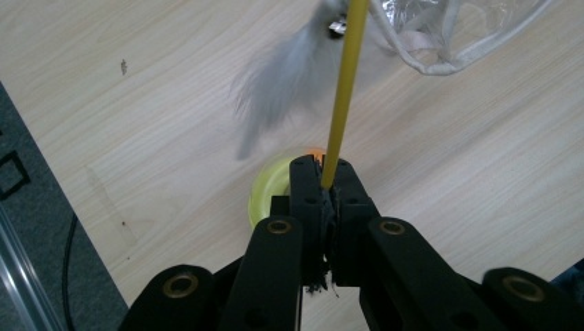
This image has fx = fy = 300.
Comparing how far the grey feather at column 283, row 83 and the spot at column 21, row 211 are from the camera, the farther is the spot at column 21, row 211.
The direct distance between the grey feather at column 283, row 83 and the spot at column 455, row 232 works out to 20.7 centimeters.
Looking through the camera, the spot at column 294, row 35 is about 28.9 centimeters away.
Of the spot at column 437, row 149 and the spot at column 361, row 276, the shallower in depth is the spot at column 361, row 276.
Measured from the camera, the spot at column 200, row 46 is 29.3 centimeters away.
